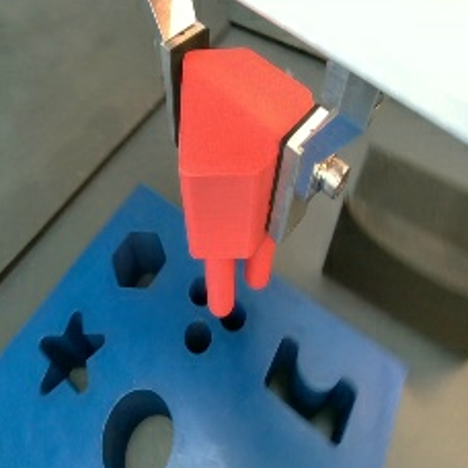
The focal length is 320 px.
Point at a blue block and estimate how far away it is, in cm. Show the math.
Position in the image: (245, 395)
Endpoints: (13, 342), (372, 342)
Size in pixels = 372 − 13 = 359 px
Actual size ≈ 24.0 cm
Depth = focal length × actual size ÷ size in pixels = 320 × 24.0 ÷ 359 = 21.4 cm
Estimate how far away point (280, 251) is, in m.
0.30
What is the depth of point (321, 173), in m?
0.11
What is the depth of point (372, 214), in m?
0.30
